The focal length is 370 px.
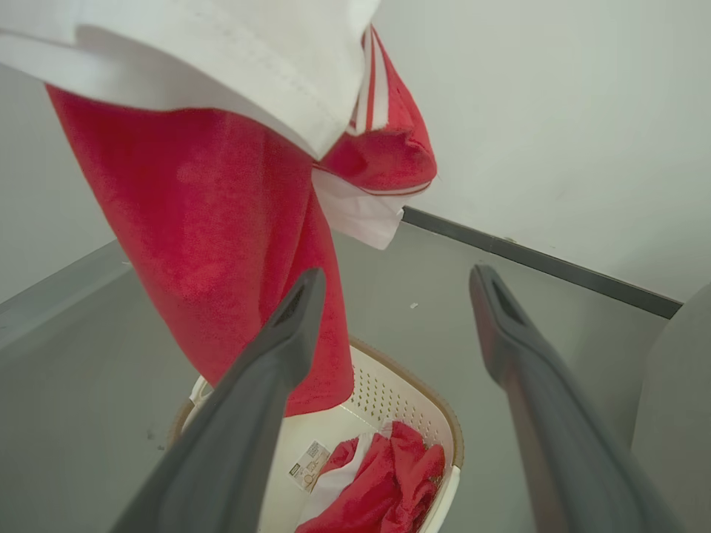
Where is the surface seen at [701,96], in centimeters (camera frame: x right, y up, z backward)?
(45.5, 22.4, -44.0)

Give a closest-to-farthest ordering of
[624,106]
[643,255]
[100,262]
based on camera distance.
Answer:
1. [624,106]
2. [643,255]
3. [100,262]

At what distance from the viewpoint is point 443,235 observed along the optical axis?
0.866 m

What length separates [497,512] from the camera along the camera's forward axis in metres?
0.463

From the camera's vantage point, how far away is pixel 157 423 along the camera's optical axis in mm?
583

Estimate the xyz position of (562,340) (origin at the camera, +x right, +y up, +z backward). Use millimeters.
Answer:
(376, -135, -642)

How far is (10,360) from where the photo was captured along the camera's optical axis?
0.682m

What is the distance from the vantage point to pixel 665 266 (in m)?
0.591

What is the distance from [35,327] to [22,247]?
0.549 ft

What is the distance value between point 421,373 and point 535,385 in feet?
1.936

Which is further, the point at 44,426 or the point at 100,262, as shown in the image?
the point at 100,262

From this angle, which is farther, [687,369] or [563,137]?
[563,137]

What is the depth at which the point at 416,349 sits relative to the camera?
2.194 ft

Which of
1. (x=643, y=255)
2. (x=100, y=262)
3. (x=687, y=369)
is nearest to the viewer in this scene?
(x=687, y=369)

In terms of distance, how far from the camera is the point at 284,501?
46.1 centimetres

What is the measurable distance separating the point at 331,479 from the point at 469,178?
0.578 metres

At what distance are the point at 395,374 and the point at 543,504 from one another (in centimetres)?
39.1

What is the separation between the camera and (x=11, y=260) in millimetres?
668

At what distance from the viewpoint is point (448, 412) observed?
393mm

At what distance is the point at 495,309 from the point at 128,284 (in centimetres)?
87.7

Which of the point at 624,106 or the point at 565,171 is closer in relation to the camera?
the point at 624,106

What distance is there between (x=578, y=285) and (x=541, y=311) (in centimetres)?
9.9

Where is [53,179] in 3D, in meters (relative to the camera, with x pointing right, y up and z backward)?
(-0.530, 0.153, -0.665)
